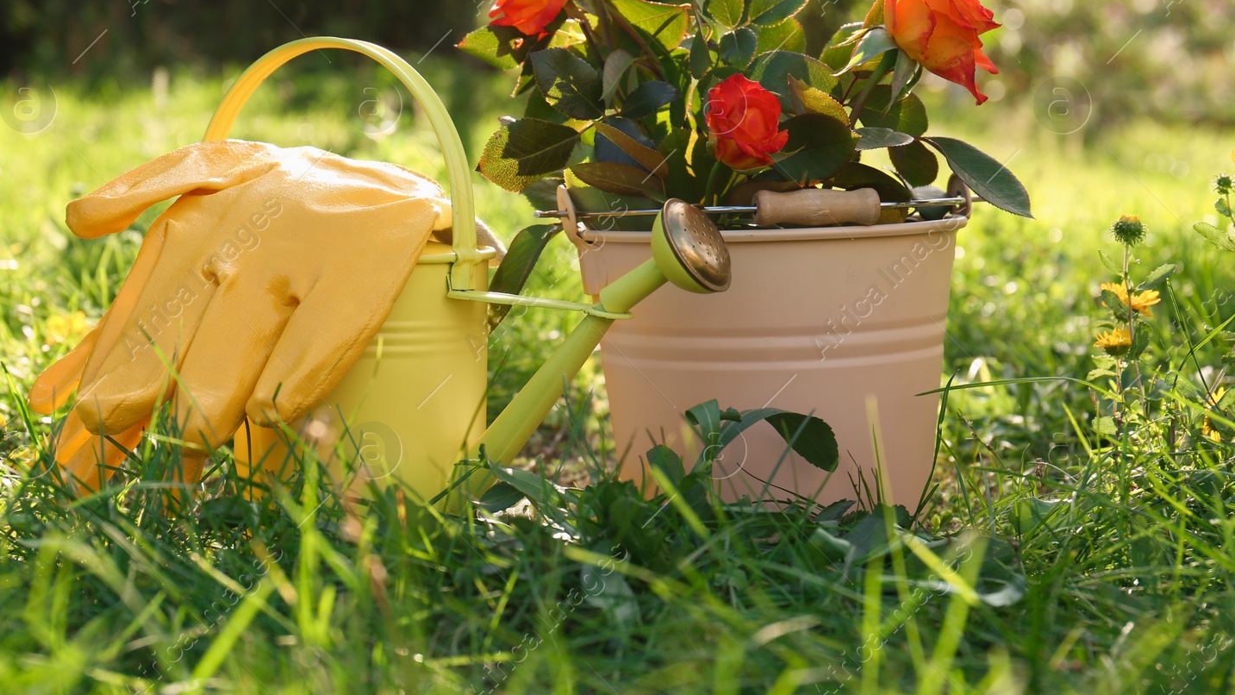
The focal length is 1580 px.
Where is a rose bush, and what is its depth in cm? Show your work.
Location: (721, 84)
Opposite edges: (460, 47), (982, 101)
Size in the image = √((982 − 460)² + (101 − 47)²) = 525 px
Real size ≈ 27.7 cm
Depth = focal length × real size ÷ size in the image = 1580 × 27.7 ÷ 525 = 83.4 cm
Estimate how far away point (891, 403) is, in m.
0.820
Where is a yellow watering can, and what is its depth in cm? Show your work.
Location: (449, 331)
Opposite edges: (251, 476), (676, 199)
Size in the image = √((676 − 251)² + (476 − 199)²) = 507 px
Real size ≈ 26.3 cm
Depth = focal length × real size ÷ size in the image = 1580 × 26.3 ÷ 507 = 82.0 cm
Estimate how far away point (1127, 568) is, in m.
0.721
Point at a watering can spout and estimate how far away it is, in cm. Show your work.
Location: (667, 262)
Opposite edges: (466, 486), (711, 221)
Size in the image = √((711 − 466)² + (486 − 221)²) = 361 px
Real size ≈ 17.9 cm
Depth = focal length × real size ÷ size in the image = 1580 × 17.9 ÷ 361 = 78.3 cm
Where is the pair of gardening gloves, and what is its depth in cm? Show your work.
Location: (235, 294)
Opposite edges: (58, 439), (409, 170)
Size in the image = √((409 − 58)² + (439 − 170)²) = 442 px
Real size ≈ 22.8 cm
Depth = focal length × real size ÷ size in the image = 1580 × 22.8 ÷ 442 = 81.5 cm
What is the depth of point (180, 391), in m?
0.803
